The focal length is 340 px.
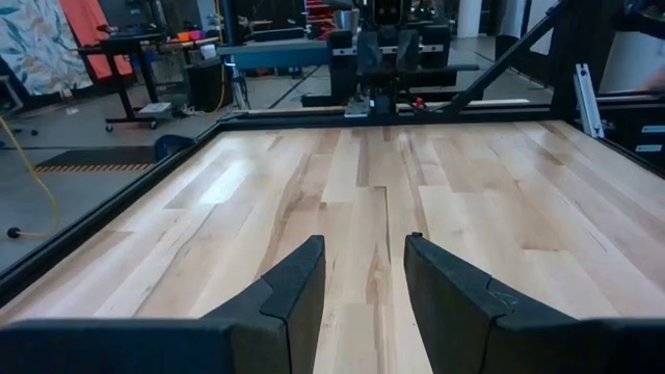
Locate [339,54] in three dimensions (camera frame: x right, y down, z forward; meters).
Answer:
(0.006, -0.220, 0.543)

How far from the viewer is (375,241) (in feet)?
1.220

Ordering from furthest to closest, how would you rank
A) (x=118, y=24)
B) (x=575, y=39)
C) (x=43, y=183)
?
(x=118, y=24) > (x=43, y=183) > (x=575, y=39)

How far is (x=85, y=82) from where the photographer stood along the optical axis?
501.8 centimetres

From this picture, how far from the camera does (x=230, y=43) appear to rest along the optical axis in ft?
3.551

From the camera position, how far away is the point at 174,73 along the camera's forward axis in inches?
184.62

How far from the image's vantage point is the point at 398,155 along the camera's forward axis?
578mm

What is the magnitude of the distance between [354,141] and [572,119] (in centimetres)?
44.9

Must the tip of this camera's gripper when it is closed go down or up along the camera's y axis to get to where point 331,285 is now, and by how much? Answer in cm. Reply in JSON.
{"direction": "down", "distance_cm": 7.0}

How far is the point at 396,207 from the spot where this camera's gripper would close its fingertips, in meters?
0.330

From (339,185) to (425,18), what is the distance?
0.292 m

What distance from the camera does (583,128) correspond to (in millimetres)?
627

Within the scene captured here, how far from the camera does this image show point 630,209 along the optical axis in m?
0.389

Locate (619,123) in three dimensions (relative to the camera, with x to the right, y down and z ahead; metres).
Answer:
(0.583, -0.139, 0.682)

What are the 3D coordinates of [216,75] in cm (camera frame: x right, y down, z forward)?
(-149.2, -144.8, 420.9)

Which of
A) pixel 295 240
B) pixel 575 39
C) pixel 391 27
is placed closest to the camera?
pixel 295 240

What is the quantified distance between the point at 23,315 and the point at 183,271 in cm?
13.8

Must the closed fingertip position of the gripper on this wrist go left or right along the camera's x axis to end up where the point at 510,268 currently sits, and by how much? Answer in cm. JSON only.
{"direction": "right", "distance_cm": 15.6}

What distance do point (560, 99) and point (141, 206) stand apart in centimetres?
79.1

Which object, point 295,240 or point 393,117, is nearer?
point 295,240

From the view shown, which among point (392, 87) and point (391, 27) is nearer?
point (391, 27)

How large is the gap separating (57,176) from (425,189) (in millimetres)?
3542

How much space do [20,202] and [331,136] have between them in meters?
3.015

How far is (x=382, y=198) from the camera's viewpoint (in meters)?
0.454

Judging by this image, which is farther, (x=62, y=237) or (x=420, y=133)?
(x=420, y=133)

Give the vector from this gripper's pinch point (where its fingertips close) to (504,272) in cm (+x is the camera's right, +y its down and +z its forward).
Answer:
(14.8, 5.8, 20.3)

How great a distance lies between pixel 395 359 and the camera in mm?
245
